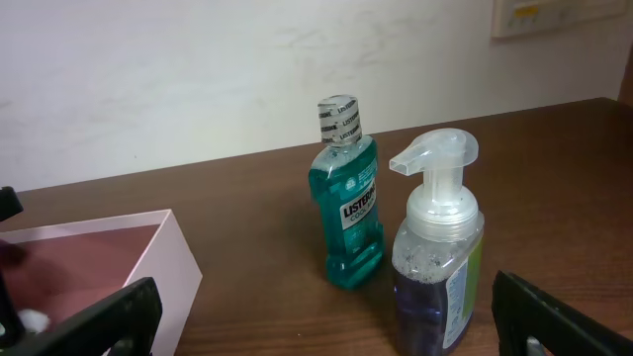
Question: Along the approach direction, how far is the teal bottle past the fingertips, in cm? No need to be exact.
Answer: 16

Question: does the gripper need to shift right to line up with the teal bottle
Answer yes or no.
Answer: yes

